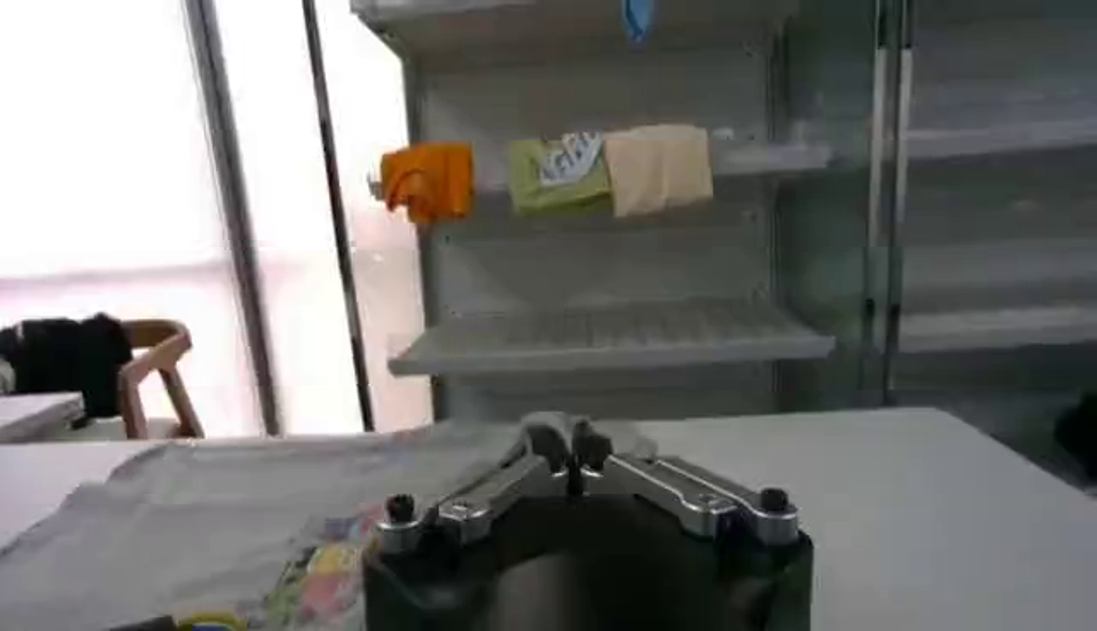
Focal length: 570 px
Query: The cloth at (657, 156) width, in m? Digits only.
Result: 0.185
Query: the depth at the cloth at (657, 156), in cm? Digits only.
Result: 106.7
